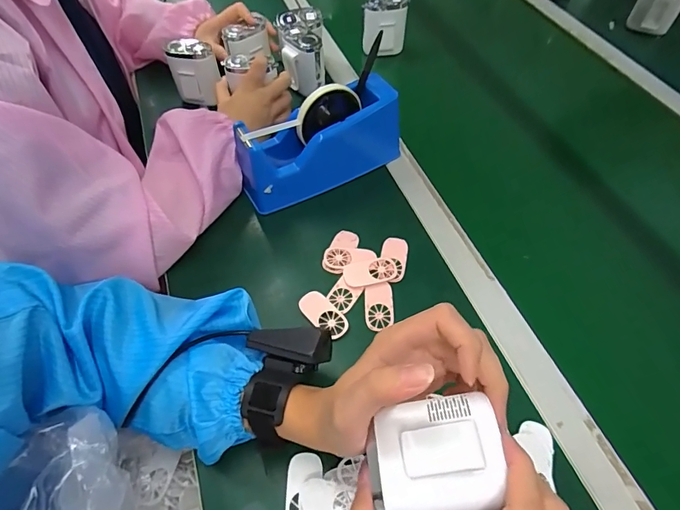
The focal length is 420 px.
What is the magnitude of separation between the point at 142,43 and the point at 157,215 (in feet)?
1.31

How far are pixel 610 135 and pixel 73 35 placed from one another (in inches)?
38.34

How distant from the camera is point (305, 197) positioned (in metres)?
0.52

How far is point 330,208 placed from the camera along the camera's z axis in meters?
0.53

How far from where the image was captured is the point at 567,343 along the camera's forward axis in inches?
35.96

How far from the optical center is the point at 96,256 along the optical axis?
0.40 m

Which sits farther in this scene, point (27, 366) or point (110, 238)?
point (110, 238)

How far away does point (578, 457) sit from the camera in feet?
1.15

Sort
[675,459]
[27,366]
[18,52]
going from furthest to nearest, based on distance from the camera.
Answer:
[675,459]
[18,52]
[27,366]

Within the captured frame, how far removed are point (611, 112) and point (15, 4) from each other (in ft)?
3.33

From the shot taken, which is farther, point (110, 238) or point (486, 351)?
point (110, 238)

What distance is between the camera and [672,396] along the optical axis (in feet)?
2.56

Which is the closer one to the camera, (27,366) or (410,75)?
(27,366)

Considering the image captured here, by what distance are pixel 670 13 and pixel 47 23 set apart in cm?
93.4

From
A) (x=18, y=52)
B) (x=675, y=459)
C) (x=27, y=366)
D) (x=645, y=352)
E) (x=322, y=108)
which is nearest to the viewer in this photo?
(x=27, y=366)

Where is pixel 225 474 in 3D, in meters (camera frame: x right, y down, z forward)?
(-0.096, 0.184, 0.349)

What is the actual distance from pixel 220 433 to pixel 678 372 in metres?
0.87

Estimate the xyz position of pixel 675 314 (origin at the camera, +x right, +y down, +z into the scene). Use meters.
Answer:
(0.645, 0.115, 0.801)

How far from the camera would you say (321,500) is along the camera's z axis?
1.074ft

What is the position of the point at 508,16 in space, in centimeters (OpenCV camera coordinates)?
(38.0, -54.0, 94.2)

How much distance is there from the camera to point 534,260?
965mm

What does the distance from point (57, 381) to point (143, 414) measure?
0.07m

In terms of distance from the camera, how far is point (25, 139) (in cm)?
33.9
